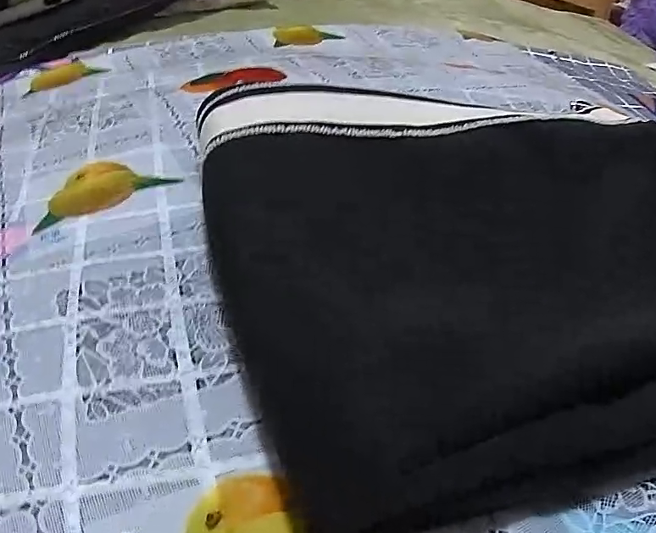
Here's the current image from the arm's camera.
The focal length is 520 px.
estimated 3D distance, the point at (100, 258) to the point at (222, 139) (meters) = 0.082
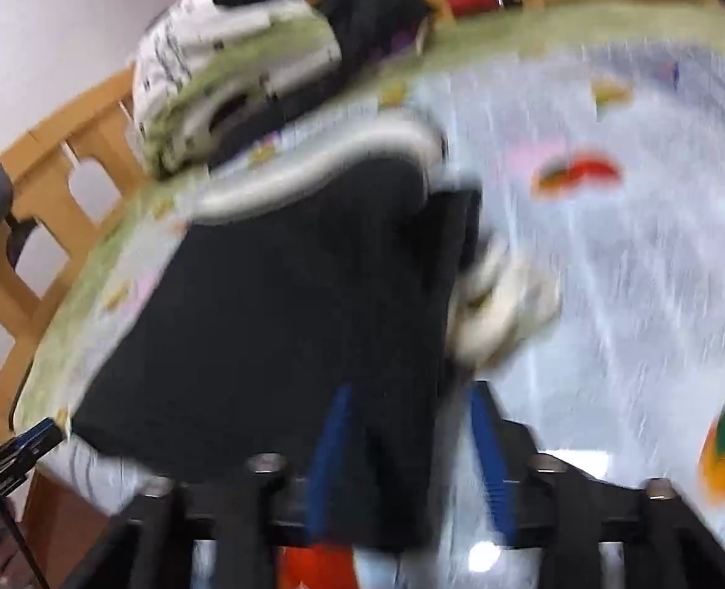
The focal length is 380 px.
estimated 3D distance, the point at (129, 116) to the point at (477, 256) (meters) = 1.156
